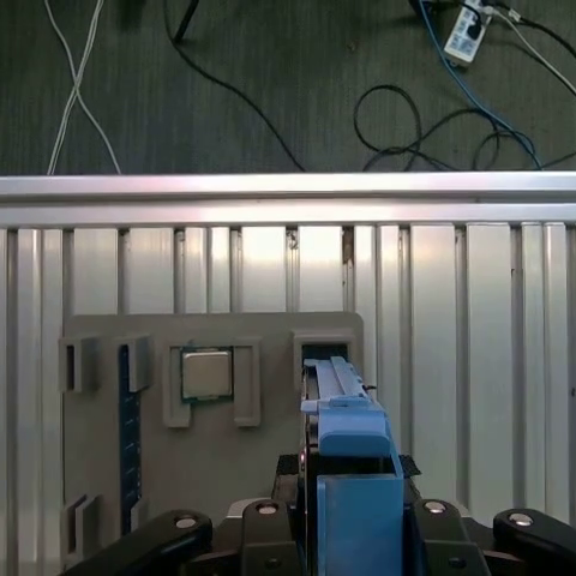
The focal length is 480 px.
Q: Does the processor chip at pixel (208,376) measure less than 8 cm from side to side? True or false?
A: true
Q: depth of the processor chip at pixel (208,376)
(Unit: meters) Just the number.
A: 0.319
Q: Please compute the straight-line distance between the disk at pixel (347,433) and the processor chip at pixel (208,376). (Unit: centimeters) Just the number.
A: 20.9
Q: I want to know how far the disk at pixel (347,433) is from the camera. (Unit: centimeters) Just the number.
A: 12.7
